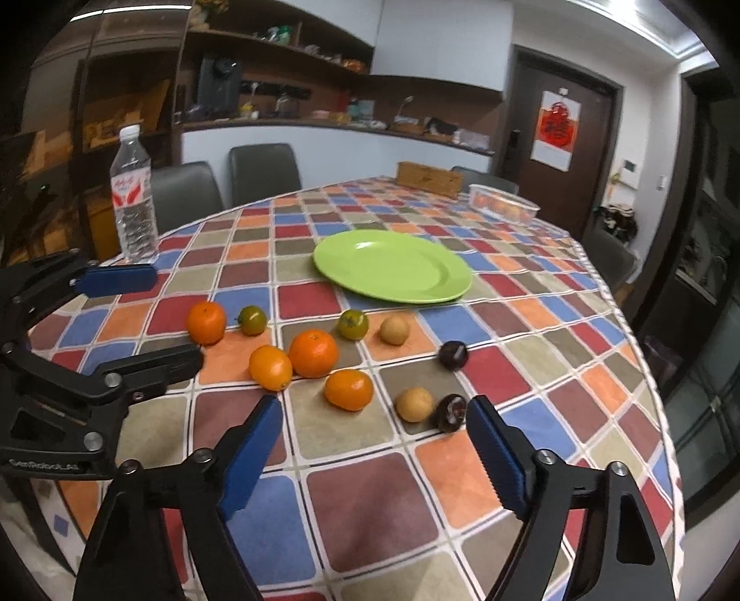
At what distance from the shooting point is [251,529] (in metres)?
0.119

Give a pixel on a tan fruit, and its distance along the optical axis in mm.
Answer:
[414,405], 192 mm

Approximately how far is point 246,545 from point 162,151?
1343mm

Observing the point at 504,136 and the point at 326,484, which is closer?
the point at 326,484

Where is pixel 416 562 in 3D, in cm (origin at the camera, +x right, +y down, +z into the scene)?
(2.4, 13.9, 11.6)

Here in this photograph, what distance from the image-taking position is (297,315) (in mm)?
286

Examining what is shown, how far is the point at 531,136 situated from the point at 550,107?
0.351 metres

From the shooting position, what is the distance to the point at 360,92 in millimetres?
1923

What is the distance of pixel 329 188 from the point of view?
2.729 ft

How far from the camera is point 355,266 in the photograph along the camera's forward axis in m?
0.379

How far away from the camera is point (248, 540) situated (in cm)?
11.3

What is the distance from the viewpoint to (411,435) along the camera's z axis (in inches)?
7.54

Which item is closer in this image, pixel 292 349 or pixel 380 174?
pixel 292 349

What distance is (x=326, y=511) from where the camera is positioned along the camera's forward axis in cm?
13.8

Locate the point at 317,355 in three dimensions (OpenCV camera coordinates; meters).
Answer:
(-0.042, 0.028, 0.208)

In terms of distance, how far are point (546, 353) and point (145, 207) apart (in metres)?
0.568

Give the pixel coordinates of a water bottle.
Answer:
(132, 194)

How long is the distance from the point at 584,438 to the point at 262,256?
45.5 centimetres

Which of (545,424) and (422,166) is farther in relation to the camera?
(422,166)
